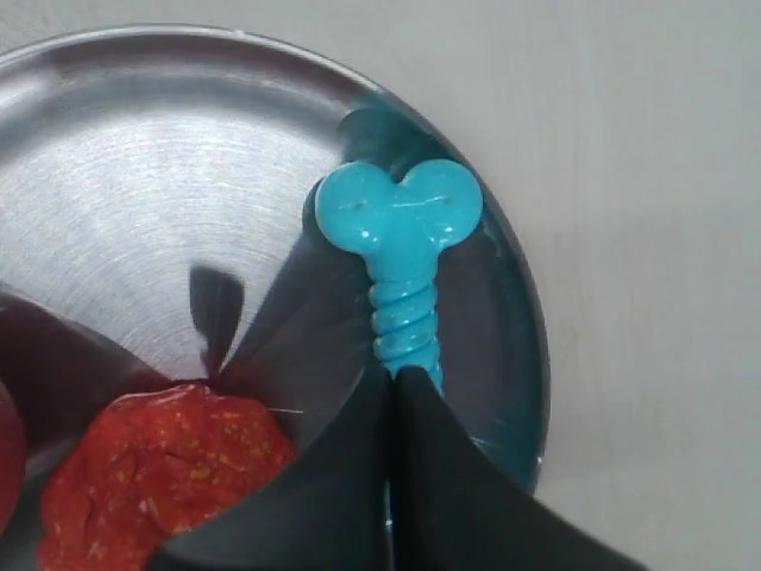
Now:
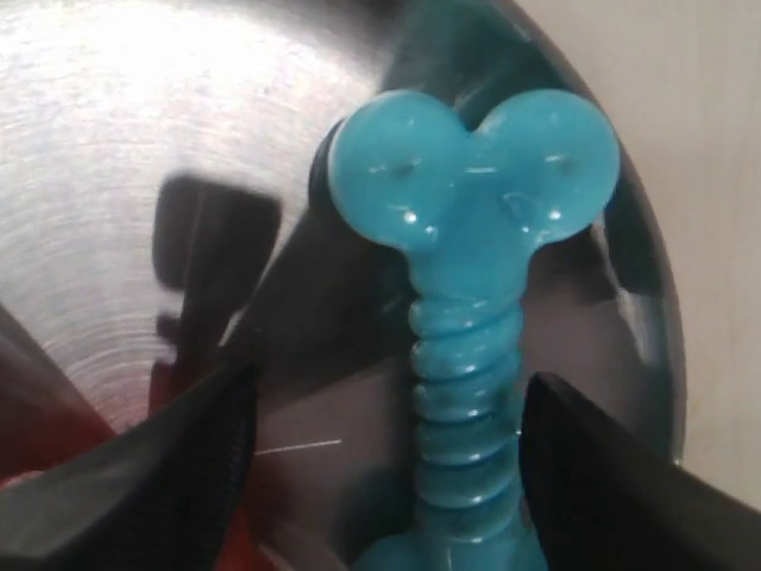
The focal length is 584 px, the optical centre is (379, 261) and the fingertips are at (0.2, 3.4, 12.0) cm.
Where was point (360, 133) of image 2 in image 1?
[332, 186]
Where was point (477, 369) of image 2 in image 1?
[410, 322]
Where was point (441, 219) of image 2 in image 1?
[382, 234]
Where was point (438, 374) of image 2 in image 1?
[387, 327]
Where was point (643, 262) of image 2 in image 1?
[512, 264]
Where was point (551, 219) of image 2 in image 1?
[446, 232]
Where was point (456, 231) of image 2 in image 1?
[391, 240]
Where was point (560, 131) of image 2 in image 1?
[446, 182]
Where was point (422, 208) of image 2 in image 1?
[371, 228]
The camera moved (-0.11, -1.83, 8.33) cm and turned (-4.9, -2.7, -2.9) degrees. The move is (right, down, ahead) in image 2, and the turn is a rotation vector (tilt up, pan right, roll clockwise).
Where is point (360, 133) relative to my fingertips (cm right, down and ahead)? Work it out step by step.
Same point in image 1: (332, 186)
Lens distortion: small
Without the rotation = (332, 186) rotated by (4.9, 2.7, 2.9) degrees = (364, 133)
Parallax in x = 364 − 360 = 4 px, too small to triangulate
Depth ≈ 11.8 cm
Right of the camera = (x − centre x) × depth / focal length = (360 − 379) × 11.8 / 584 = -0.4 cm
Down from the camera = (y − centre y) × depth / focal length = (133 − 261) × 11.8 / 584 = -2.6 cm
Offset = (right, down, depth) − fingertips = (-0.4, -2.6, 11.8) − (0.2, 3.4, 12.0) = (-0.6, -6.0, -0.2) cm
Between the fingers? no
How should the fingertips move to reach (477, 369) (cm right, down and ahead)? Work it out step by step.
Same point in image 1: (410, 322)
Lens distortion: small
Without the rotation = (410, 322) rotated by (4.9, 2.7, 2.9) degrees = (436, 274)
Parallax in y = 274 − 369 = -95 px
Pixels from centre = 274 − 261 = 13 px
Depth = (focal length × move down − pixels from centre × move ahead) / parallax = (584 × (-1.83) − 13 × 8.33) / (-95) = (-1068.72 − 108.29) / (-95) = -1177.01 / (-95) = 12.4 cm
Right of the camera = (x − centre x) × depth / focal length = (477 − 379) × 12.4 / 584 = 2.1 cm
Down from the camera = (y − centre y) × depth / focal length = (369 − 261) × 12.4 / 584 = 2.3 cm
Offset = (right, down, depth) − fingertips = (2.1, 2.3, 12.4) − (0.2, 3.4, 12.0) = (1.9, -1.1, 0.4) cm
Between the fingers? maybe
